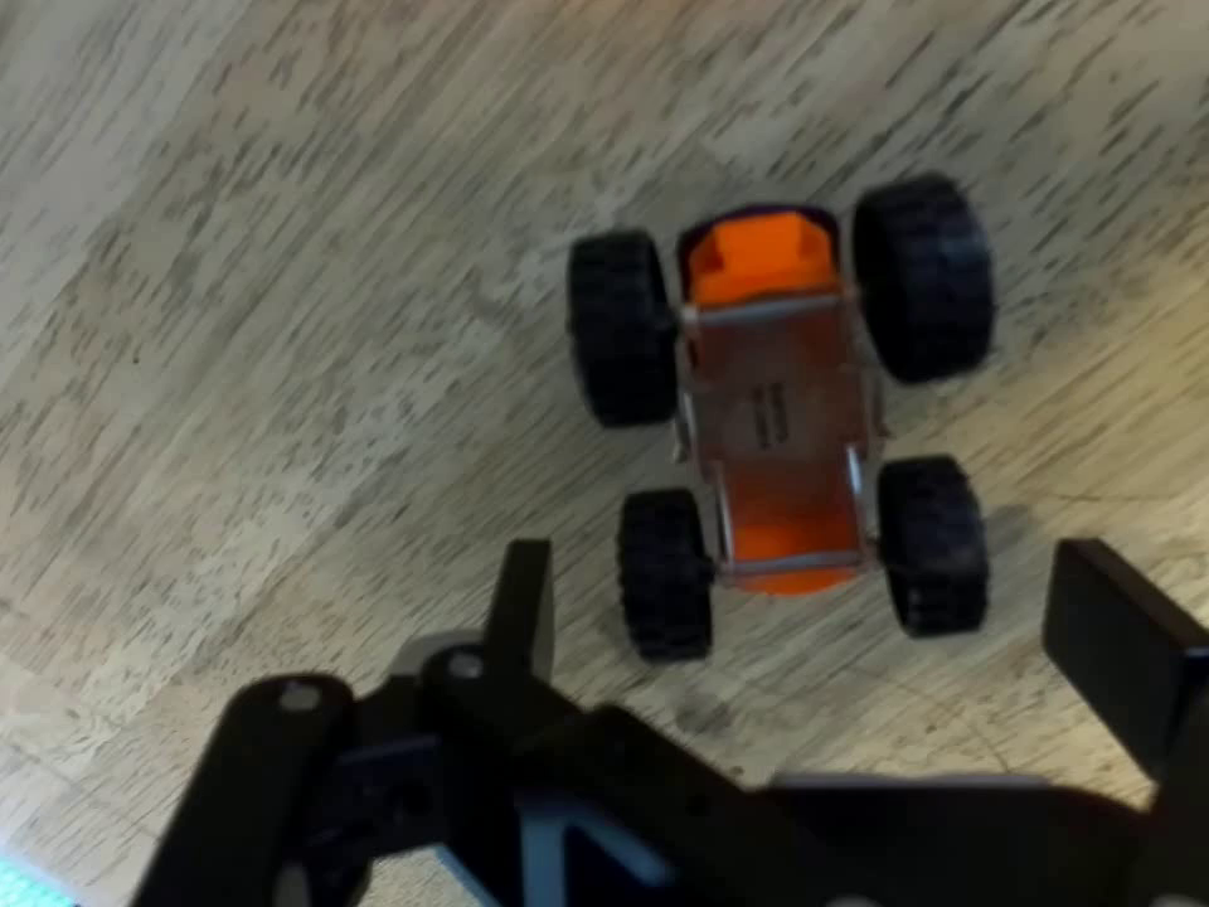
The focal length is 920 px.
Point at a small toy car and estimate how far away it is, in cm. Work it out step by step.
Location: (767, 386)
Opposite edges: (768, 205), (814, 591)
Apparent span = √((814 - 768)² + (591 - 205)²) = 389 px
Actual span ≈ 5.9 cm
Distance from the camera = focal length × actual span / apparent span = 920 × 5.9 / 389 = 14.0 cm
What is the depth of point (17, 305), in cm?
17.8
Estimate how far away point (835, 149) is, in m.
0.147
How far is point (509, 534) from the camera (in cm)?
19.1
